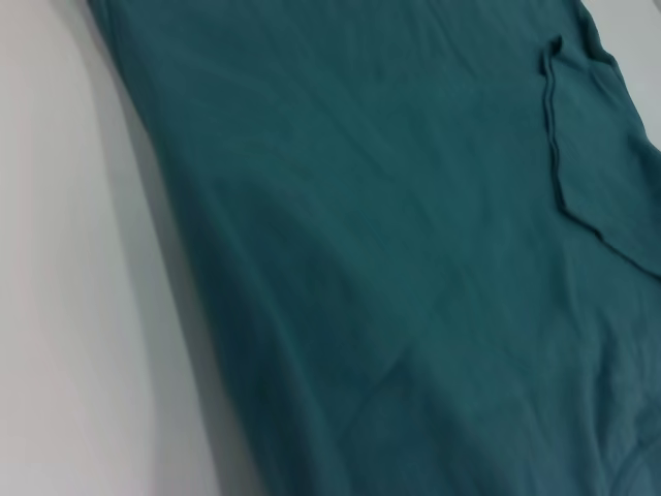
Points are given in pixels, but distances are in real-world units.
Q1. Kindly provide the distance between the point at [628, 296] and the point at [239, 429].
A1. 285 millimeters

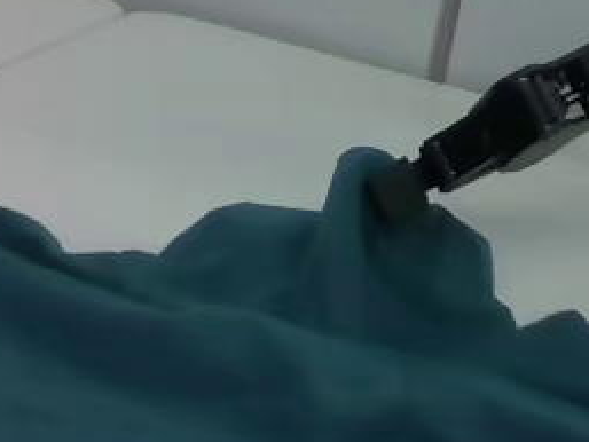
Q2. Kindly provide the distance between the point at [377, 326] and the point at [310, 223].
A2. 65 millimeters

